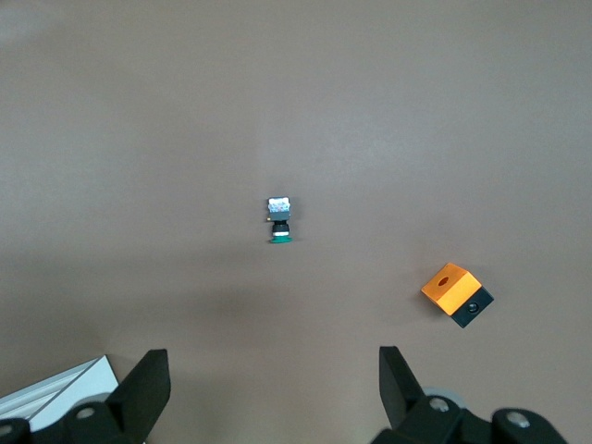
1. For this image, determine the depth of pixel (178, 26). Answer in a sentence.
The estimated depth of pixel (178, 26) from the camera is 59.9 centimeters.
2. what is distance between pixel (190, 423) and pixel (440, 379)
Answer in a sentence.
Measured in 3D, the distance from pixel (190, 423) to pixel (440, 379) is 48.0 centimeters.
3. How far is pixel (542, 399) from where the picture was taken? Answer in a sentence.
From where the picture was taken, pixel (542, 399) is about 67.1 centimeters away.
